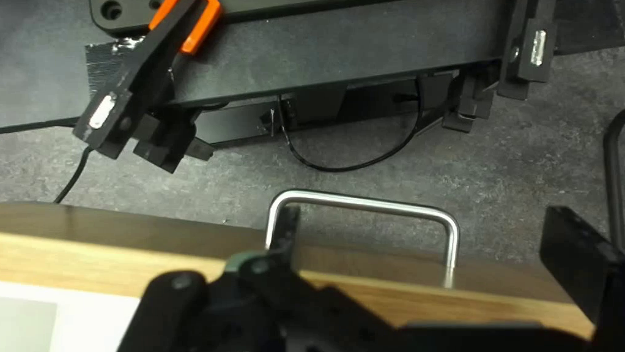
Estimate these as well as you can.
Question: Could you check which is nearer to the camera, the point at (462, 177) or the black robot table seen at (329, 48)?
Answer: the black robot table seen at (329, 48)

Question: Do you think the point at (187, 200) or the point at (290, 29) is closer to the camera?
Answer: the point at (290, 29)

Question: What's the distance to the point at (479, 21) from the camera position in mm? Roughly is fine.
Answer: 273 millimetres

Question: What's the depth of the point at (537, 168) in this frame in mm? Roughly is fine.
Answer: 992 millimetres

Question: Is the point at (310, 285) located more distant from the camera compared to the point at (383, 76)? Yes or no?
Answer: no

